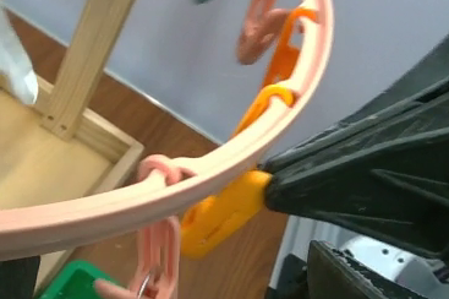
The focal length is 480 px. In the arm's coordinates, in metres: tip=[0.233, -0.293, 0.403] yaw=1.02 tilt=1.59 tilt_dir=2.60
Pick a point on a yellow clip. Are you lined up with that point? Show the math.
Yellow clip: pixel (208, 223)
Going straight down, the gripper lands at: (169, 245)
Offset right in the picture ~ 0.020 m
Offset up in the picture ~ 0.024 m
Picture right, in the arm's axes = (cos(yaw), sin(yaw)) = (cos(1.02), sin(1.02)) = (0.523, 0.852)
Picture up, in the arm's axes = (-sin(yaw), cos(yaw)) = (-0.852, 0.523)
Move = offset right * picture right + offset up * picture up = 0.020 * (0.523, 0.852) + 0.024 * (-0.852, 0.523) = (-0.010, 0.030) m
Goal = tip + move = (0.233, -0.293) + (-0.010, 0.030) = (0.223, -0.263) m
Distance to move = sqrt((-0.010)**2 + 0.030**2) = 0.032 m
Lined up (within 0.02 m)? 0.032 >= 0.02, so no
